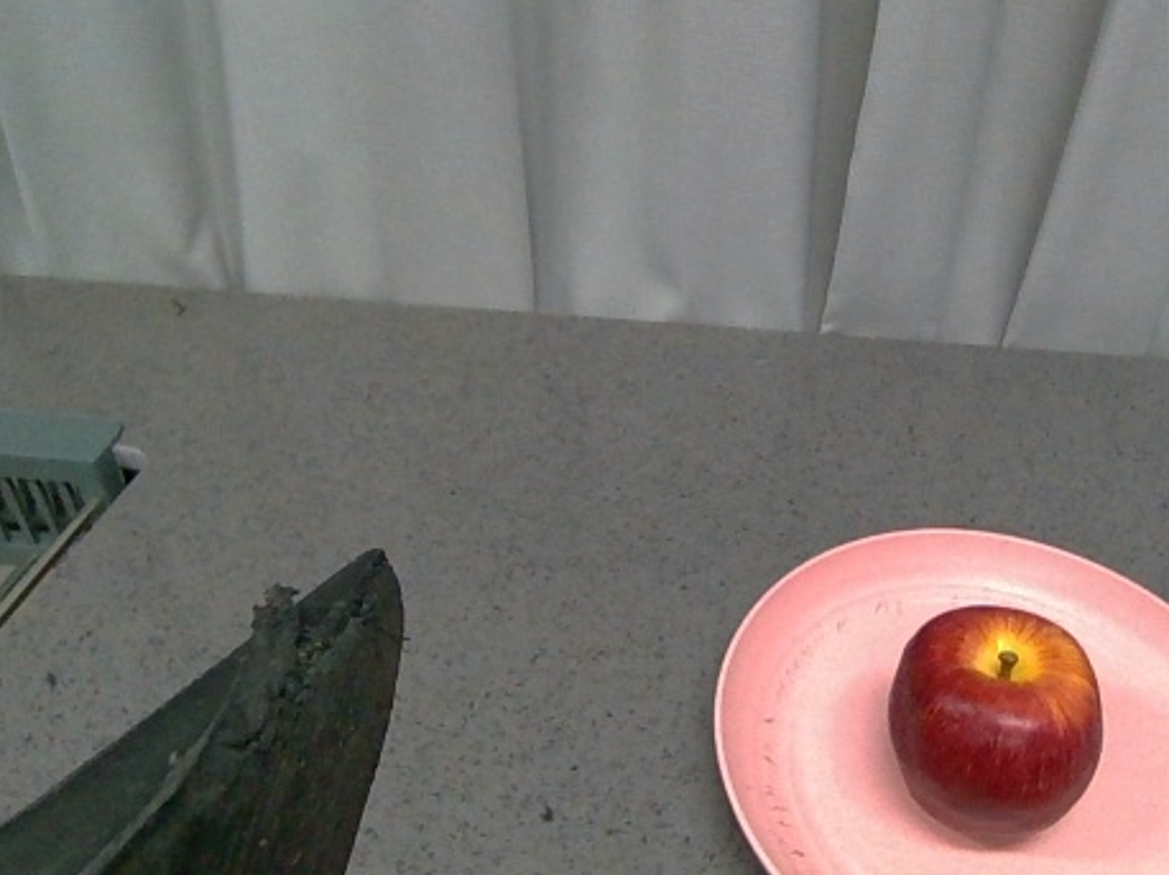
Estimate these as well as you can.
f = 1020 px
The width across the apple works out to 7.4 cm.
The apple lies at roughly 35.0 cm from the camera.
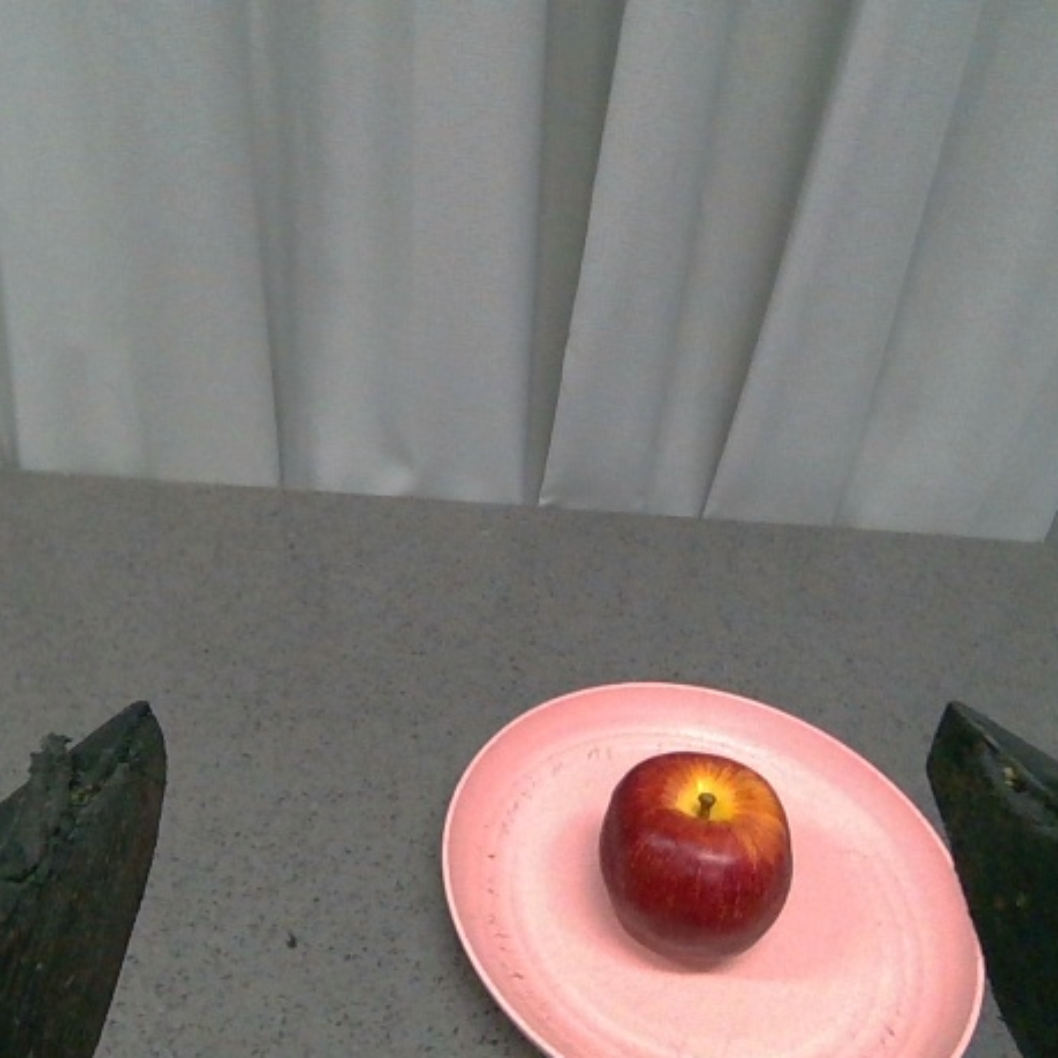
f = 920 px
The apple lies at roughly 35.0 cm from the camera.
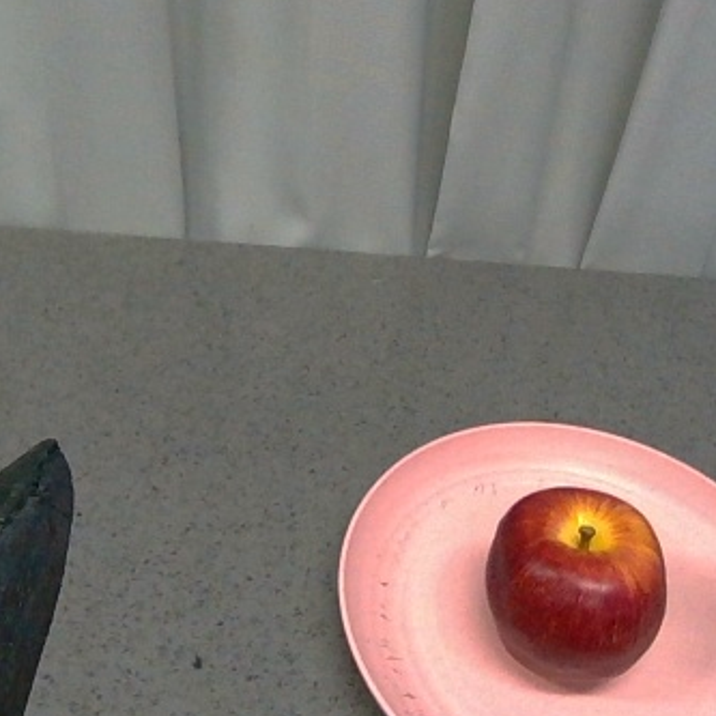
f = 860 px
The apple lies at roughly 34.9 cm from the camera.
